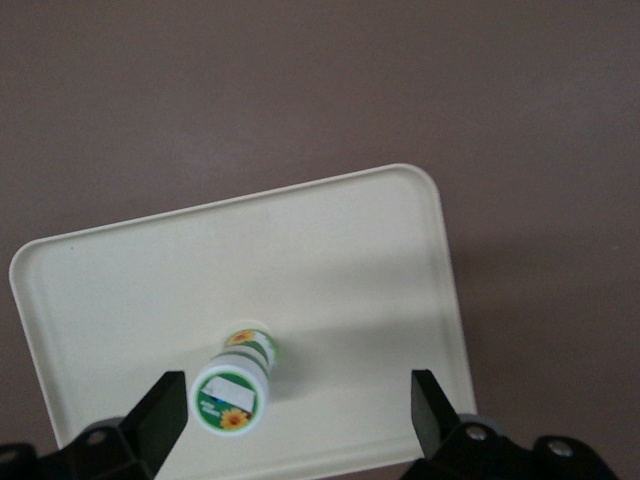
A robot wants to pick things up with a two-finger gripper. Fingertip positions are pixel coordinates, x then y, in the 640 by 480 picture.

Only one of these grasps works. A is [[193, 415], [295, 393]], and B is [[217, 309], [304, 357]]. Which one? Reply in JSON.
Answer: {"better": "A", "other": "slips"}

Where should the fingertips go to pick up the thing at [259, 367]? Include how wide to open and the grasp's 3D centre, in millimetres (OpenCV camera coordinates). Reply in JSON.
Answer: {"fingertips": [[194, 357], [283, 399]], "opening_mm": 71, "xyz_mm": [-62, 100, 279]}

